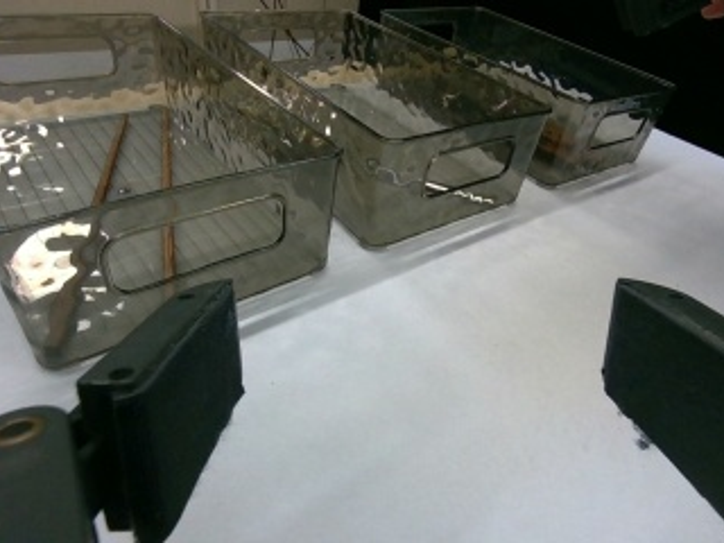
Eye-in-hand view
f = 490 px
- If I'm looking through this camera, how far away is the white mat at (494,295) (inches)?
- 11.6 inches.
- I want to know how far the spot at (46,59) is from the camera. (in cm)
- 37.3 centimeters.
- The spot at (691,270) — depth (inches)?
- 13.5 inches.
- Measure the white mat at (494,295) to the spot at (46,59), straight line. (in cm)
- 36.8 centimeters.
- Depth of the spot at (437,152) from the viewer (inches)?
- 11.3 inches.
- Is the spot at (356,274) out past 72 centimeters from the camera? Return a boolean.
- False
